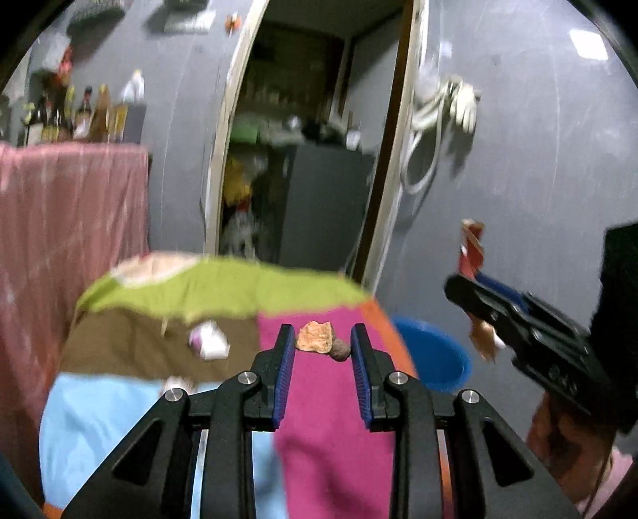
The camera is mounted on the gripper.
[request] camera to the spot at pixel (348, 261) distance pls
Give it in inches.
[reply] 57.4
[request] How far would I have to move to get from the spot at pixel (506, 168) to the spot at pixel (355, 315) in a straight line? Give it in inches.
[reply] 28.4
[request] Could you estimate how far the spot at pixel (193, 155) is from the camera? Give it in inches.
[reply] 25.2
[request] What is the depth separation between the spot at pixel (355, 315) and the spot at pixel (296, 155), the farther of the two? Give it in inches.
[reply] 28.5
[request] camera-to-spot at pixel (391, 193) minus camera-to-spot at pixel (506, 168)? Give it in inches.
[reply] 15.5
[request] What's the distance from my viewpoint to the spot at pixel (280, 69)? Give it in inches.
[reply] 60.5
